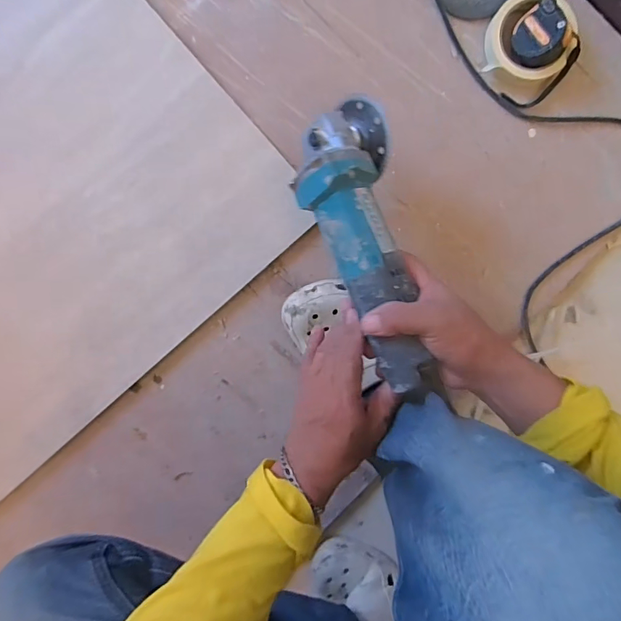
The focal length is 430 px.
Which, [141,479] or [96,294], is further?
[141,479]

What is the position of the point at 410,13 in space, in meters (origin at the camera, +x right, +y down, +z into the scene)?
(0.121, -0.359, 0.485)

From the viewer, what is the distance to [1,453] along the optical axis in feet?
2.031

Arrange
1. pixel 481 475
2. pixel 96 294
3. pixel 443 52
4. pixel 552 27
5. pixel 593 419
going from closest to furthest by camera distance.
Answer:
pixel 481 475 → pixel 593 419 → pixel 552 27 → pixel 443 52 → pixel 96 294

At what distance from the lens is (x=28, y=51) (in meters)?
0.514

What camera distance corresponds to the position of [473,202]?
534 mm

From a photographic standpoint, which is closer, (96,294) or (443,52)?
(443,52)

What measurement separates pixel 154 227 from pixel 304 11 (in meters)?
0.326

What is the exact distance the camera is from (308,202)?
0.390 meters

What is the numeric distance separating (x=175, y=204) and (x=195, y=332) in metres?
0.167

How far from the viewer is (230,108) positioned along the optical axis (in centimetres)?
51.7

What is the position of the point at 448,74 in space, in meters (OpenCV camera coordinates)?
(0.169, -0.289, 0.495)

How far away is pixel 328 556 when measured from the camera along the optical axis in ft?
2.013

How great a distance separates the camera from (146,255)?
55.8cm

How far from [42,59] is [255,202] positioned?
1.016ft

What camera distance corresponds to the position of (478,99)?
504 millimetres

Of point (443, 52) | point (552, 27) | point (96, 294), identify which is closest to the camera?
point (552, 27)

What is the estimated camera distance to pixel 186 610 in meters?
0.315

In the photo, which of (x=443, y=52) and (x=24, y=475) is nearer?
(x=443, y=52)

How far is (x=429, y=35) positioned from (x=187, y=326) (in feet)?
1.545

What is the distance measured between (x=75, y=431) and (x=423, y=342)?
488mm

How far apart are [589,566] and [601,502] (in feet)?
0.137

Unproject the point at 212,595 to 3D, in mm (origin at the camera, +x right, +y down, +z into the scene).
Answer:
(-66, 193, 320)
